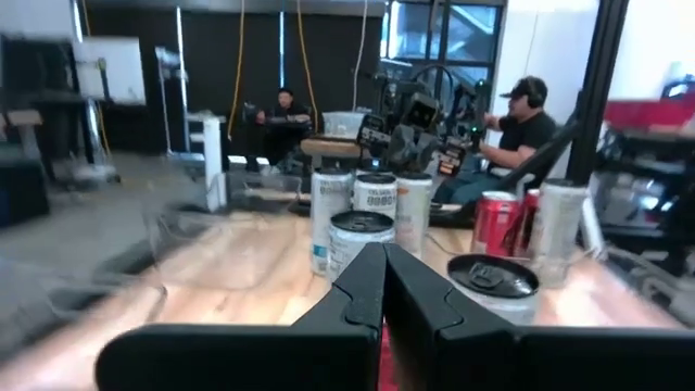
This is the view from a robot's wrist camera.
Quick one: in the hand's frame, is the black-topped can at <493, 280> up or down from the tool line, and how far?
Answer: It's 6.3 centimeters down in the gripper's frame.
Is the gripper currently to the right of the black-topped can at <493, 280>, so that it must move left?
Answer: no
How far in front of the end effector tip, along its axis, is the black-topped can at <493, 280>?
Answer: Looks like 8.4 centimeters.
